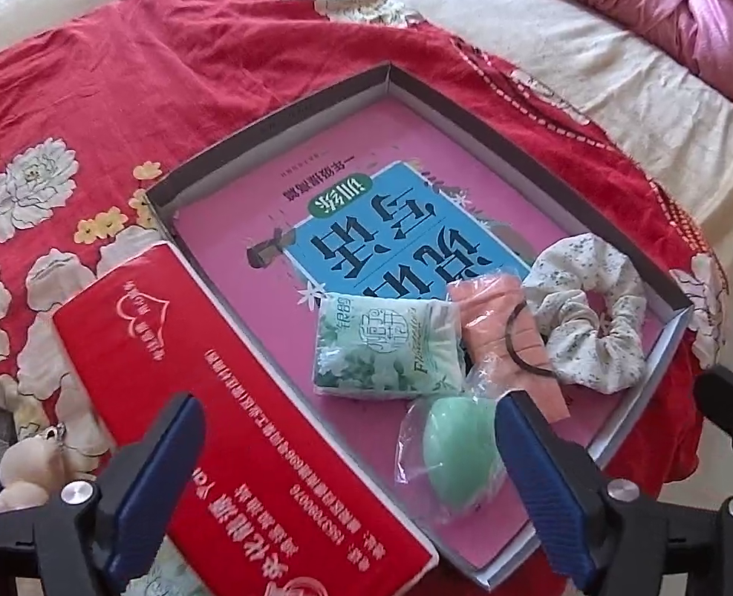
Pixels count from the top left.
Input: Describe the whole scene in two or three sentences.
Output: A two-fingered gripper reaches over a bed covered with red flowered cloth. A shallow open box holds a pink book with Chinese text, a small green and white packet, a green object in clear plastic, an orange item with a dark band and a floral scrunchie. A red box with white Chinese printing rests along the edge of the open box.
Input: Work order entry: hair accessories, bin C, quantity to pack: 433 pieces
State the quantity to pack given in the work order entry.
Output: The quantity to pack is 433 pieces.
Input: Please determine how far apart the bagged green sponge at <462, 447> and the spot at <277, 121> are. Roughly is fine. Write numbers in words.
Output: Twenty-five centimetres
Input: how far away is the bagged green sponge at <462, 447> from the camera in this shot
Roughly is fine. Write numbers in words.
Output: Twenty centimetres
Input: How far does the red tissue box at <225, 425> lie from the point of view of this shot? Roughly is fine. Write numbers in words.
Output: Sixteen centimetres
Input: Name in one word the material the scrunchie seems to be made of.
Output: Fabric
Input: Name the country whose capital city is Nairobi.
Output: Nairobi is the capital of Kenya.
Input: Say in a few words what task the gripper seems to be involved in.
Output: Sorting small items in a box
